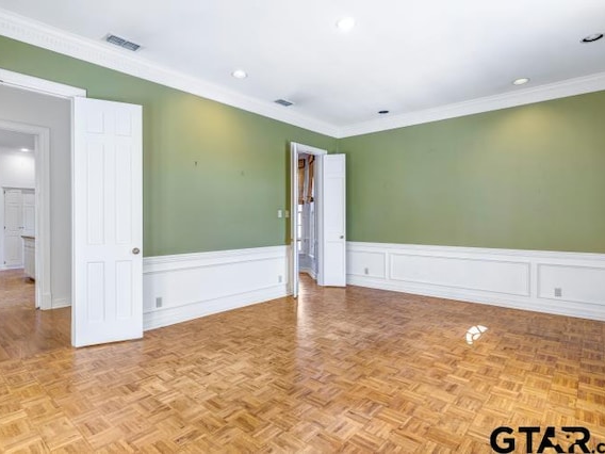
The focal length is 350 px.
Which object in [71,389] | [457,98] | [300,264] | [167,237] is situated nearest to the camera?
[71,389]

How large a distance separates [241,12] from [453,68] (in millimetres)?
2506

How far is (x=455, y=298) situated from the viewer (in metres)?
5.38

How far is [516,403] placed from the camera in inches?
94.1

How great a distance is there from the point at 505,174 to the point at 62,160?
20.5 ft

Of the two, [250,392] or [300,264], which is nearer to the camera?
[250,392]

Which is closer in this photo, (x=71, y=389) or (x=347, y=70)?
(x=71, y=389)

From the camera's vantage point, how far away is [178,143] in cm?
411

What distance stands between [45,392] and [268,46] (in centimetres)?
350

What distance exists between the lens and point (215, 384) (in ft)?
8.56

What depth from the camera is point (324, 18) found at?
2.98 metres

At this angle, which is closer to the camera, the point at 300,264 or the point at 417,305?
the point at 417,305

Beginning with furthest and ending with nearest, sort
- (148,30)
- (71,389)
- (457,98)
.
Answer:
(457,98) > (148,30) > (71,389)

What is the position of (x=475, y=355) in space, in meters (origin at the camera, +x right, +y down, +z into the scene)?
(1.59, 1.18, 3.23)

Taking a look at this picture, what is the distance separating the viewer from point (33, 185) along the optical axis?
8518mm

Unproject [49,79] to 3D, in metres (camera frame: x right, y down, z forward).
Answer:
(-2.32, -1.35, 3.12)

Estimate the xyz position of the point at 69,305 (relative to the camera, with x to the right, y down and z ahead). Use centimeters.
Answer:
(-334, 112, 489)

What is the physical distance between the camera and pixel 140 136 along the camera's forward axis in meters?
3.52

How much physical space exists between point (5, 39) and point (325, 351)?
3.90m

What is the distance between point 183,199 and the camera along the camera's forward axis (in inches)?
165

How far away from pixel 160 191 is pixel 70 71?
1.40 meters

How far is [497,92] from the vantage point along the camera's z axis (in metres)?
4.76

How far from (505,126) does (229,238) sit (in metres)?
4.16
